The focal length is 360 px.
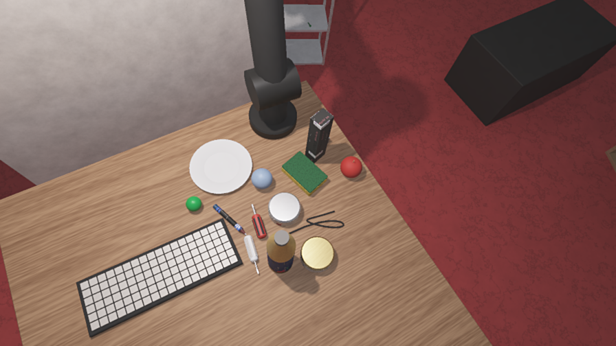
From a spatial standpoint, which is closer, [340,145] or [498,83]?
[340,145]

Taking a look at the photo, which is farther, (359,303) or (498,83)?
(498,83)

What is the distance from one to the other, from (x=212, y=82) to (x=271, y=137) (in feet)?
1.298

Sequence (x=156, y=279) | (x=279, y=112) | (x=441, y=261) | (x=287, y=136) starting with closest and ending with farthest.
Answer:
(x=156, y=279) → (x=279, y=112) → (x=287, y=136) → (x=441, y=261)

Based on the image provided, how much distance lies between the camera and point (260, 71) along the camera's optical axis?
2.855 ft

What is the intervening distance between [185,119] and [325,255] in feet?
2.656

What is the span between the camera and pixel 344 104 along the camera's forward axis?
6.448 feet

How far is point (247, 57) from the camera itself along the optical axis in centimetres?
126.3

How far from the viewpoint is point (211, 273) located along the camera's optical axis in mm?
860

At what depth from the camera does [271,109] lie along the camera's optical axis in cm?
97.2

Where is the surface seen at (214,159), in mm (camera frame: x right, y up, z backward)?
(-263, 38, -1009)

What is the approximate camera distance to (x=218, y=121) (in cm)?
107.1

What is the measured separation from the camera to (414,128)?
1931 millimetres

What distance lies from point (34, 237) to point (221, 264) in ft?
1.521

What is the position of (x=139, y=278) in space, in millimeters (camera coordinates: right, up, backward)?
(-392, -246, -841)

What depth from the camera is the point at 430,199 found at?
174.8 cm

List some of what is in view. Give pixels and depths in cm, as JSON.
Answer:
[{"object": "bottle", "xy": [280, 251], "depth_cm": 74.4}, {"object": "screwdriver", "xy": [258, 224], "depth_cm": 91.5}, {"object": "box", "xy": [318, 134], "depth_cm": 90.1}, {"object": "keyboard", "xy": [156, 276], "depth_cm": 84.6}]

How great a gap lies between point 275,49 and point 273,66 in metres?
0.045
